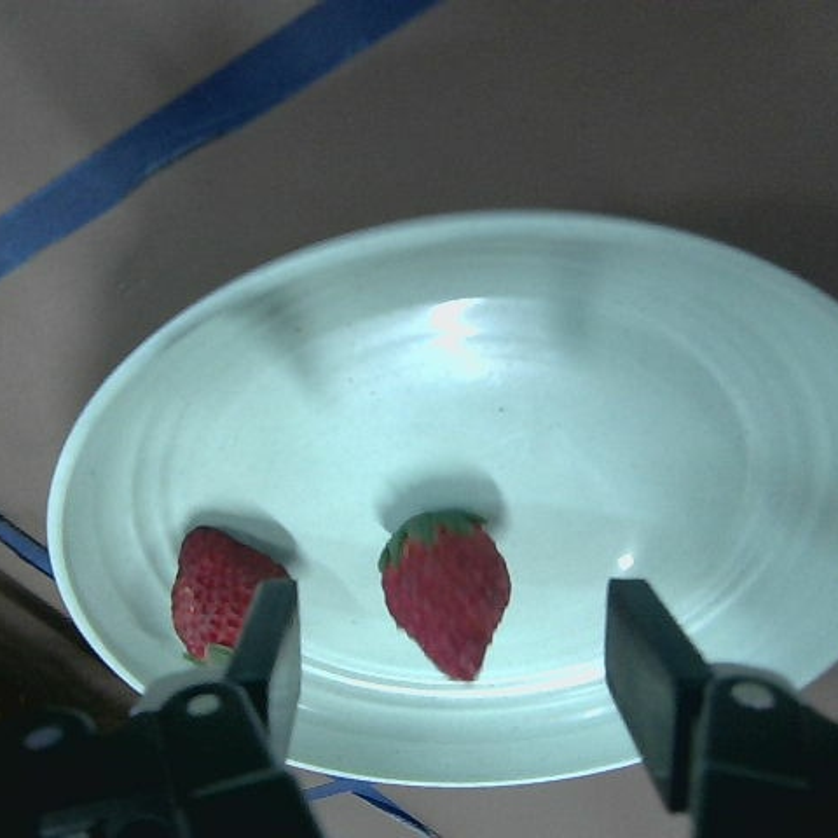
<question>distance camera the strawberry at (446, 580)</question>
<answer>Roughly 0.20 m.</answer>
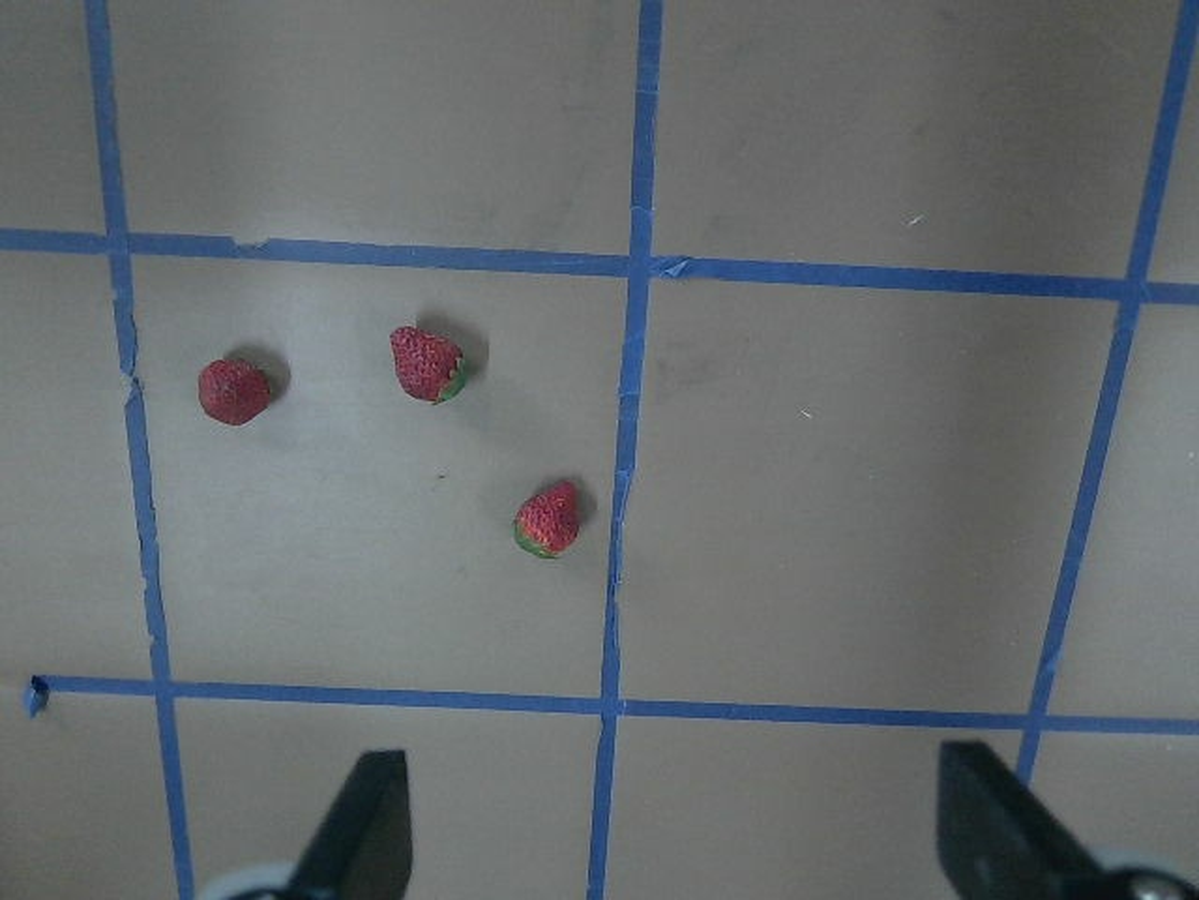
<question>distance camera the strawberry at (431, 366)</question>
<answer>Roughly 0.39 m.</answer>
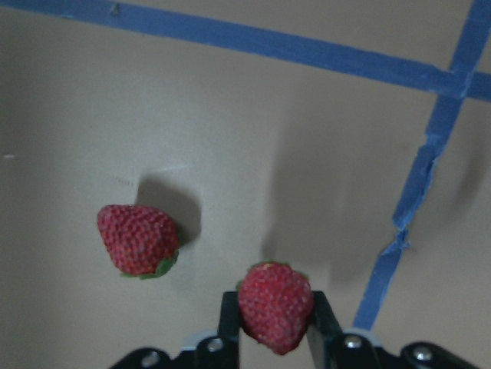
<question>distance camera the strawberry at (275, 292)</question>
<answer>Roughly 0.14 m.</answer>
